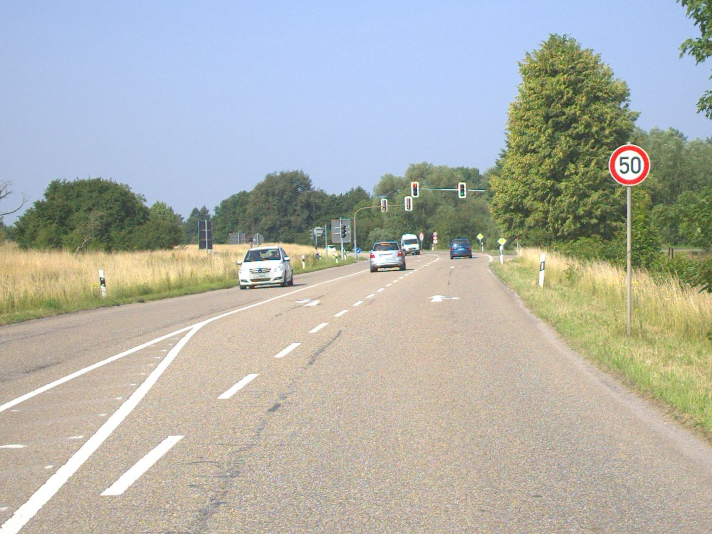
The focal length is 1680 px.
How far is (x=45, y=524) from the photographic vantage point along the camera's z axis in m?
9.11

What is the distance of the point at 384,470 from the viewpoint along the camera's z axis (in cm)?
1132

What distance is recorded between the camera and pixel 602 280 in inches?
1828

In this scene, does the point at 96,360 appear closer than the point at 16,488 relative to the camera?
No

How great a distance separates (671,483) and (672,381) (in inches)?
233

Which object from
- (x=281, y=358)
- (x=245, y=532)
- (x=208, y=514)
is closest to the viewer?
(x=245, y=532)

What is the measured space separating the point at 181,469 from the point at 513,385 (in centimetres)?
714

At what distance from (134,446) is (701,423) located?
462 cm

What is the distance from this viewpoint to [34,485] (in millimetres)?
10587

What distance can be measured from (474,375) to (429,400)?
10.00 ft

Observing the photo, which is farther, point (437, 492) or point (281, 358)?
point (281, 358)

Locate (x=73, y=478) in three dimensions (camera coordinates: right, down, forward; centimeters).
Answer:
(-182, 135, 1085)

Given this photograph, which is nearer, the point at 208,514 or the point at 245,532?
the point at 245,532

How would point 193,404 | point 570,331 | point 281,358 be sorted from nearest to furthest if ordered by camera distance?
point 193,404
point 281,358
point 570,331

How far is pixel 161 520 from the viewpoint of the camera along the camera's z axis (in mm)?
9295

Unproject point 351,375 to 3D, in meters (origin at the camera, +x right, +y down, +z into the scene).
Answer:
(-0.05, 1.23, 19.18)

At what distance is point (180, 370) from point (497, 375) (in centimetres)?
381

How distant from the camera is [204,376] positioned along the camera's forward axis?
19.2 meters

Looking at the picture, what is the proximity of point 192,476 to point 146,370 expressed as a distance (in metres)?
8.99

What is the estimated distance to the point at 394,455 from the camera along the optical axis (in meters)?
11.9

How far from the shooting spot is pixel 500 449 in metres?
12.3

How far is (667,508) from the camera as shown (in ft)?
31.7

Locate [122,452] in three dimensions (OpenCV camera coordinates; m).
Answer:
(-1.68, 1.33, 12.17)
